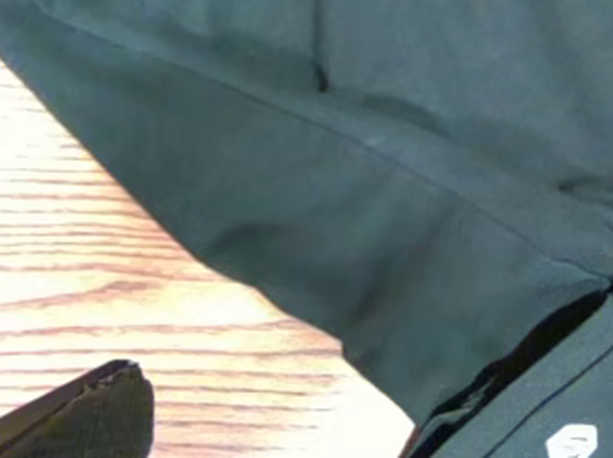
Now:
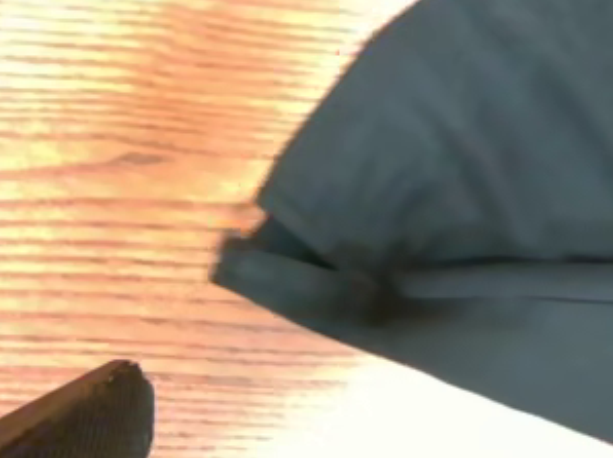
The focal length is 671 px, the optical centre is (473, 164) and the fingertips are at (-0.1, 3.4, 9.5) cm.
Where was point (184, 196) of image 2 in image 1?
[169, 320]
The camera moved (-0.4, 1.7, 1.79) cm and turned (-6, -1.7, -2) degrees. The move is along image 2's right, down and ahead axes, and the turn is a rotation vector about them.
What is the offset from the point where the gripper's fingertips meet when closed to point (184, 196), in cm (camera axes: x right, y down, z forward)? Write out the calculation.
Same point in image 1: (169, 320)
Lens distortion: small
Without the rotation = (169, 320) rotated by (6, 1.7, 2) degrees = (194, 236)
Disparity in y = 236 − 196 = 40 px
Pixels from centre = 236 − 164 = 72 px
Depth = (focal length × move down − pixels from centre × move ahead) / disparity = (671 × 1.7 − 72 × 1.79) / 40 = (1140.7 − 128.88) / 40 = 1011.82 / 40 = 25.3 cm
Right of the camera = (x − centre x) × depth / focal length = (184 − 473) × 25.3 / 671 = -10.9 cm
Down from the camera = (y − centre y) × depth / focal length = (196 − 164) × 25.3 / 671 = 1.2 cm
Offset = (right, down, depth) − fingertips = (-10.9, 1.2, 25.3) − (-0.1, 3.4, 9.5) = (-10.8, -2.2, 15.8) cm
Between the fingers? no
